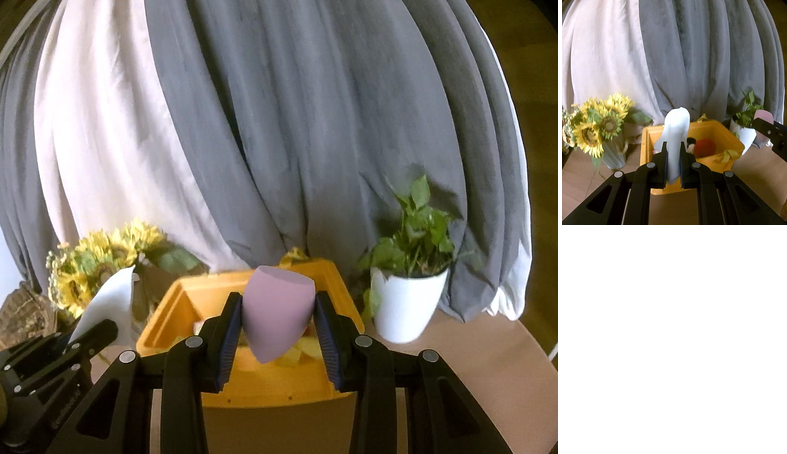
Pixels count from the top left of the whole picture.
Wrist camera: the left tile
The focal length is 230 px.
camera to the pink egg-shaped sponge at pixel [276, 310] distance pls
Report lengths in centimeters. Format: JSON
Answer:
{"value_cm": 10.3}
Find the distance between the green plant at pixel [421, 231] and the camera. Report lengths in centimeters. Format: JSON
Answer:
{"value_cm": 26.6}
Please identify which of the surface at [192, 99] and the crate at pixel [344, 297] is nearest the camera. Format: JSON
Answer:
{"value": "crate at pixel [344, 297]"}
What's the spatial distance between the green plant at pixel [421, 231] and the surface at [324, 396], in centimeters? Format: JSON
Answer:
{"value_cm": 26.6}
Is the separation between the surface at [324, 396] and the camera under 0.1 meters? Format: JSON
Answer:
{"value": false}
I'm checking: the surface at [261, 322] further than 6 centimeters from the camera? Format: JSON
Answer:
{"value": true}
